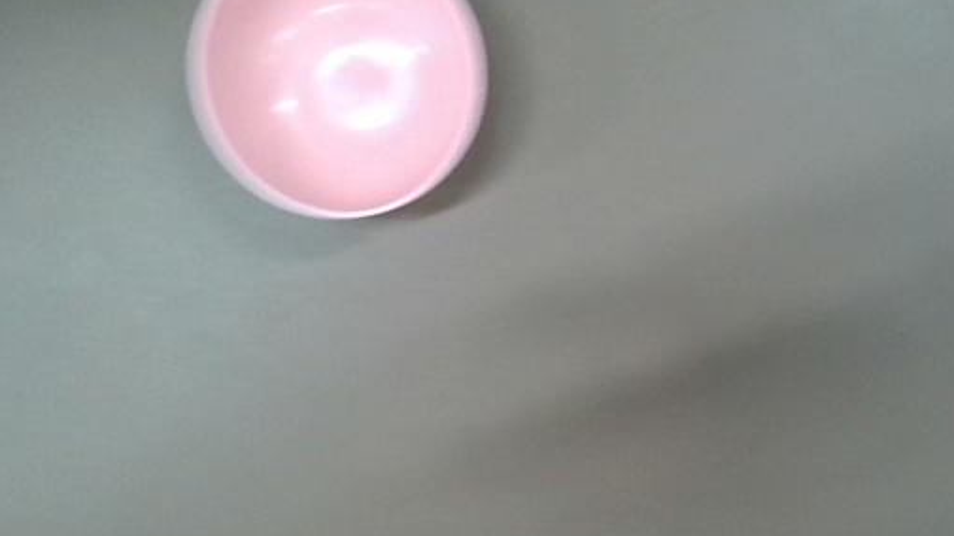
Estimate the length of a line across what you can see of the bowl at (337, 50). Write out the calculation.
Real span: about 14.2 cm
Opposite edges: (187, 71), (484, 71)
Apparent span = 484 - 187 = 297 px
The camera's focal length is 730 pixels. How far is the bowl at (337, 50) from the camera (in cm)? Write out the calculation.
Depth = focal length * real span / apparent span = 730 * 14.2 / 297 = 34.9 cm
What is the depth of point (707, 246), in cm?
42.7
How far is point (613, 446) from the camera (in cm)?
44.2
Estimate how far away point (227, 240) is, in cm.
40.9
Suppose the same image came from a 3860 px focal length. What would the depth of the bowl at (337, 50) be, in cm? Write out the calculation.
Depth = focal length * real span / apparent span = 3860 * 14.2 / 297 = 184.6 cm
